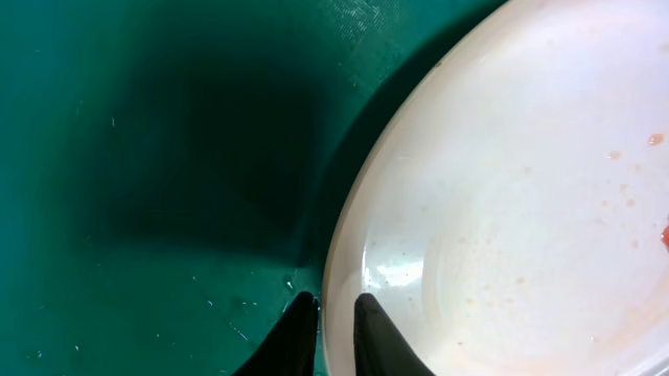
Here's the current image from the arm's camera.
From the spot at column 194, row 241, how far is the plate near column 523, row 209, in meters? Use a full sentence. distance from the spot at column 194, row 241 to the plate near column 523, row 209 is roughly 0.102 m
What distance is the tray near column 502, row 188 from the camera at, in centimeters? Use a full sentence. In this image, the depth of the tray near column 502, row 188 is roughly 10.5 cm.
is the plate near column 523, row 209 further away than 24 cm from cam no
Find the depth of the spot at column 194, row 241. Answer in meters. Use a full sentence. The distance between the lens and the spot at column 194, row 241 is 0.100 m.
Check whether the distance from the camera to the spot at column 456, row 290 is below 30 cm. yes
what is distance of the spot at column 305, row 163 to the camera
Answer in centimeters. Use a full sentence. Seen from the camera, the spot at column 305, row 163 lies at a depth of 9.7 cm.
